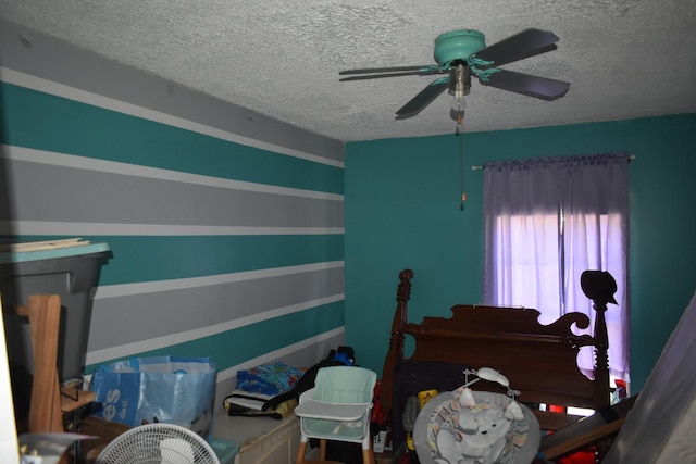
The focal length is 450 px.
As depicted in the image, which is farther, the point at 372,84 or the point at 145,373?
the point at 372,84

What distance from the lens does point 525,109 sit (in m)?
2.96

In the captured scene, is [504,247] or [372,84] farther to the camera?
[504,247]

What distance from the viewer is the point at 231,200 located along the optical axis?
9.29 ft

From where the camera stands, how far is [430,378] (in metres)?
2.67

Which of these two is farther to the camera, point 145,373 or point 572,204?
point 572,204

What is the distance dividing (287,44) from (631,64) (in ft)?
5.33

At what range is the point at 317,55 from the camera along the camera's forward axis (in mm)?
2016

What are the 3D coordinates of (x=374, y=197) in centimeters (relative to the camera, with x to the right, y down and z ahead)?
(24, -31, 400)

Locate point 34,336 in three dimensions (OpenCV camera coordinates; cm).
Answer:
(-65, 22, 94)

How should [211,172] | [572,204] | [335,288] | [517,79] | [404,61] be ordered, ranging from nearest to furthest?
1. [517,79]
2. [404,61]
3. [211,172]
4. [572,204]
5. [335,288]

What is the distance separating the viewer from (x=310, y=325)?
3621mm

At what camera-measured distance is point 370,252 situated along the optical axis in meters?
4.02

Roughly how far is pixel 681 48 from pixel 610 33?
42 cm

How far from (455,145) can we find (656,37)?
1920mm

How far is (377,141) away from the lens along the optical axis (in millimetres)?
3975

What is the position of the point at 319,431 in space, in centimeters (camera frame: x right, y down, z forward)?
(-17, 119, 266)

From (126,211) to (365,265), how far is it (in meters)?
2.27

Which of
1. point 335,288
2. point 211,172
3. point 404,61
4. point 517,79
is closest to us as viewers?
point 517,79

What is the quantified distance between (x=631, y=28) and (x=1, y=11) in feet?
7.73

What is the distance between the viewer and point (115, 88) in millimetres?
2102

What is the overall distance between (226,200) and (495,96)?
1.74m

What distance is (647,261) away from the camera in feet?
10.4
